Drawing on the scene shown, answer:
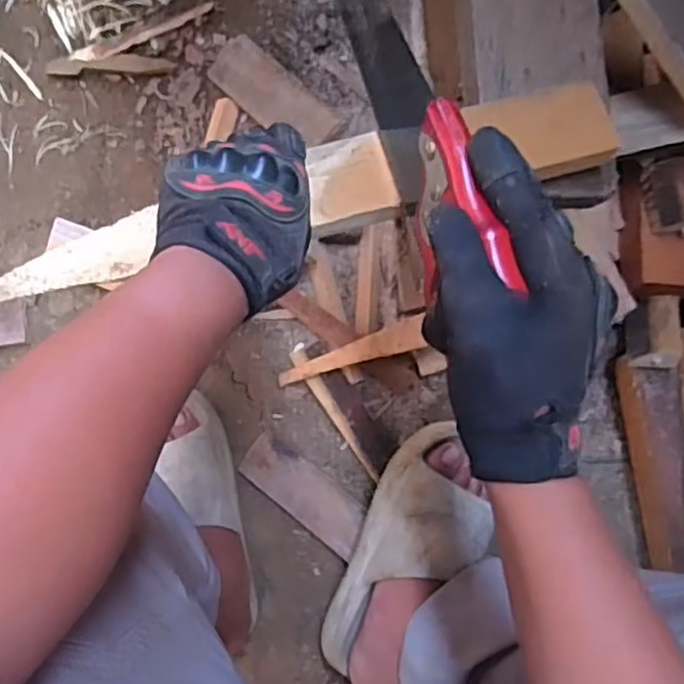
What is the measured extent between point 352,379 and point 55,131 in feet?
1.55

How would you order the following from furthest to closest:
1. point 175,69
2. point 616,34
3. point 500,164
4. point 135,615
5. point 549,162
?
point 175,69
point 616,34
point 549,162
point 500,164
point 135,615

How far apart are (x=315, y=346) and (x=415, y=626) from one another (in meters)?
0.32

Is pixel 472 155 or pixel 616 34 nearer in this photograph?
pixel 472 155

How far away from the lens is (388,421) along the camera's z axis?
0.76 m

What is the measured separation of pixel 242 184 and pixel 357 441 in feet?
1.27

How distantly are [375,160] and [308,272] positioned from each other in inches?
11.12

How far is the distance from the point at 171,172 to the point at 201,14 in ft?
1.55

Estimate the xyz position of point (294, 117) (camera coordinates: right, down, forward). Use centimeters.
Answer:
(-5.6, -23.5, 74.3)

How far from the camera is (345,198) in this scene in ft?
1.58

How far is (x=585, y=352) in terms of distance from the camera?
1.183ft

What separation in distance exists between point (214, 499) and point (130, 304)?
1.312 feet

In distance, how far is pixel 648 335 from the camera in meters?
0.67

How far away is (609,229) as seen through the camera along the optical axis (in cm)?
71.1

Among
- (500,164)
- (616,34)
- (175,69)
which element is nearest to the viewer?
(500,164)

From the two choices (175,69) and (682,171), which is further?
(175,69)

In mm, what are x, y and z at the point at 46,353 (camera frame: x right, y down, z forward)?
(-130, 6, 283)

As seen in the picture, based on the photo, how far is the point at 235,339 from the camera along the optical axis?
2.546 feet

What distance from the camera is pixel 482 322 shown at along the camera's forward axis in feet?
1.14

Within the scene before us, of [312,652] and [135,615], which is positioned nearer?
[135,615]

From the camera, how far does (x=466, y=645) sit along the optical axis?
1.811 feet

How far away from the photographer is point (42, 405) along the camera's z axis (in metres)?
0.26

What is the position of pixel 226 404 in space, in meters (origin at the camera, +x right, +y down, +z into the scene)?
(-0.135, 0.073, 0.764)
